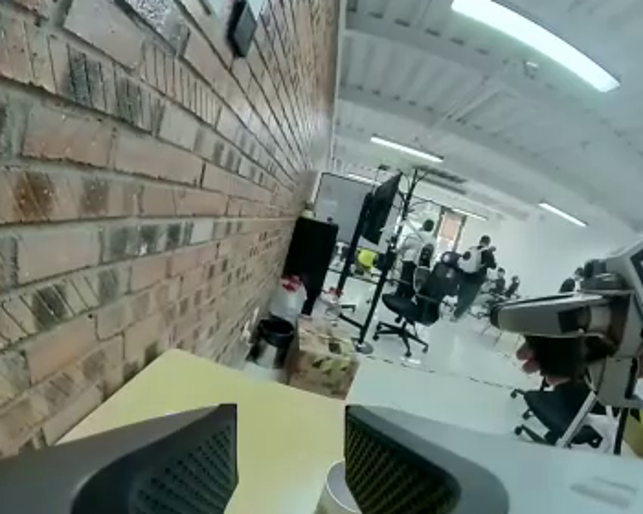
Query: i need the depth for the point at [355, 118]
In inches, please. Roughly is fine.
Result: About 156 inches from the camera.
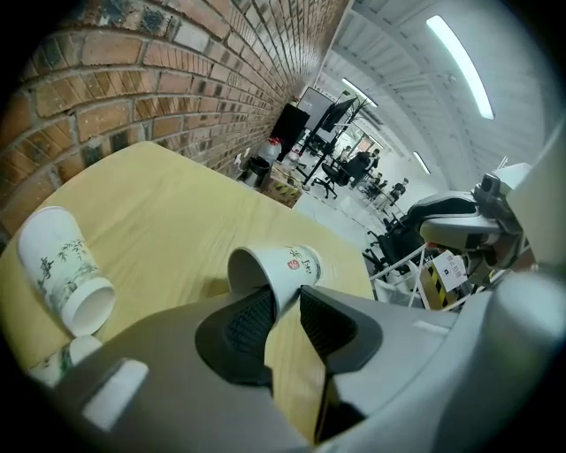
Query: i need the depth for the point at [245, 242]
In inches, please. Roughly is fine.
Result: About 7 inches from the camera.
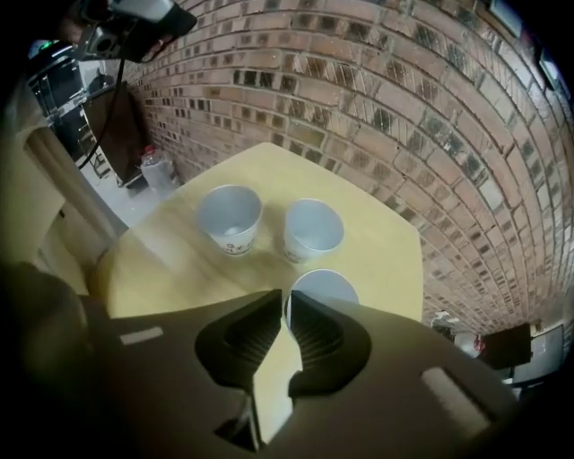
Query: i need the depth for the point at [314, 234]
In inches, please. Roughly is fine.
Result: About 8 inches from the camera.
